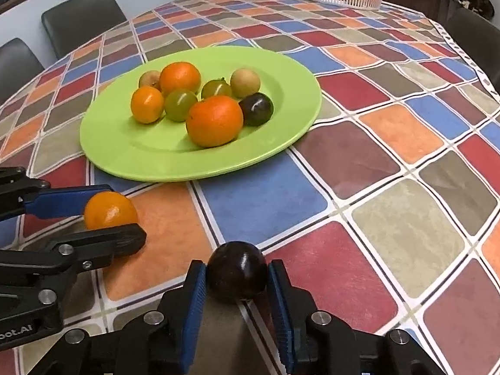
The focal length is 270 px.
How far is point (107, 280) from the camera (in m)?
0.139
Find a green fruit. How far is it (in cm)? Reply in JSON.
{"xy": [180, 100], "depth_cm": 20.5}
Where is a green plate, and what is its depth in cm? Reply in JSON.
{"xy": [158, 151], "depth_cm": 19.2}
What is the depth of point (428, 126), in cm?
20.8
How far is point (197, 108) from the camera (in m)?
0.175
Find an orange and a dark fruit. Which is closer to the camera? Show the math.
Orange: at (214, 120), depth ≈ 17.0 cm
Dark fruit: at (236, 269), depth ≈ 10.9 cm
Depths: 10.9 < 17.0
Closer to the camera: dark fruit
